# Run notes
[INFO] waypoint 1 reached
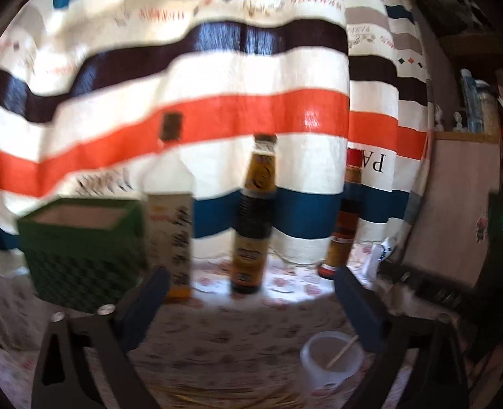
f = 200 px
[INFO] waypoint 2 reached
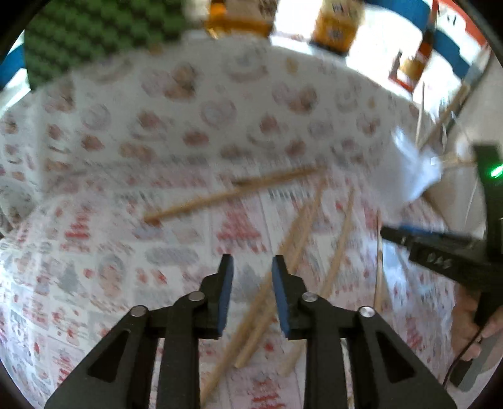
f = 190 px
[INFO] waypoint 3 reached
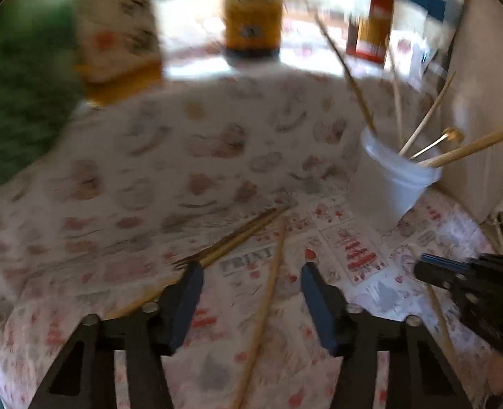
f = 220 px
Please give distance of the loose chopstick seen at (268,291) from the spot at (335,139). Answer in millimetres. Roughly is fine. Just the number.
177
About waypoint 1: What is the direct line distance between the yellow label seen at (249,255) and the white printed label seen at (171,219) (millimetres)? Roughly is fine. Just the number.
125
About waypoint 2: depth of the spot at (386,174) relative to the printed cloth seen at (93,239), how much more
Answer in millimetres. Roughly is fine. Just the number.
75
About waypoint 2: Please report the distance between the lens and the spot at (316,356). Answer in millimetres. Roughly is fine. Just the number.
46
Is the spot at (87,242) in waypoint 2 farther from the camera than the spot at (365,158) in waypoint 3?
no
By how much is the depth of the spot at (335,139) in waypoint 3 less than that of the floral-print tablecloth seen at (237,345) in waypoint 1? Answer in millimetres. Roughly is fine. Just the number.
58
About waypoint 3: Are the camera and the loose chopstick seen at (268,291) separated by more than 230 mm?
no
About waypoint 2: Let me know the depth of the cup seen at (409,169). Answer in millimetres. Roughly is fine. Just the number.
179
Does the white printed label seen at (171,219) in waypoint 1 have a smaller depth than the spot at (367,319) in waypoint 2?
no
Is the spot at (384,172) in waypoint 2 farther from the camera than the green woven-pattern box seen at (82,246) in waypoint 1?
yes
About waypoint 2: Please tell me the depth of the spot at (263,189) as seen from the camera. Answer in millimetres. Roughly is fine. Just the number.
216
